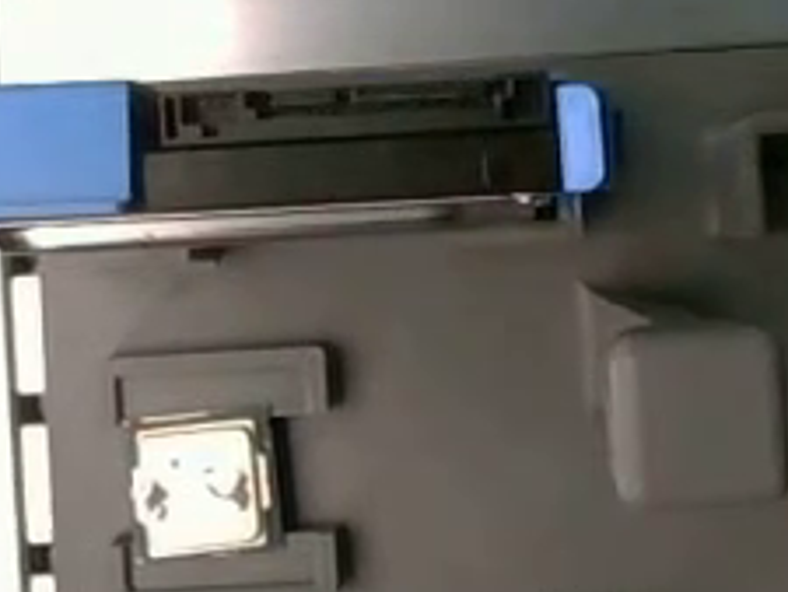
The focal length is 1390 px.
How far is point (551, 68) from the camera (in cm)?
37.1
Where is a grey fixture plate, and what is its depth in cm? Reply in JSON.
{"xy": [436, 453], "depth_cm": 36.3}
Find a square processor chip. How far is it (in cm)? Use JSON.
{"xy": [215, 492], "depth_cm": 34.9}
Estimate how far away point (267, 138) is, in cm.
21.9
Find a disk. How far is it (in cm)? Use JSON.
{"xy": [348, 148], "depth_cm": 21.9}
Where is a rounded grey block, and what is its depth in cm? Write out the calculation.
Pixel: (698, 418)
Edge pixels: (604, 415), (786, 415)
Size in the image = 786 − 604 = 182 px
Actual size ≈ 3.0 cm
Distance = focal length × actual size ÷ size in the image = 1390 × 3.0 ÷ 182 = 22.9 cm
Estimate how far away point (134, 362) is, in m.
0.351
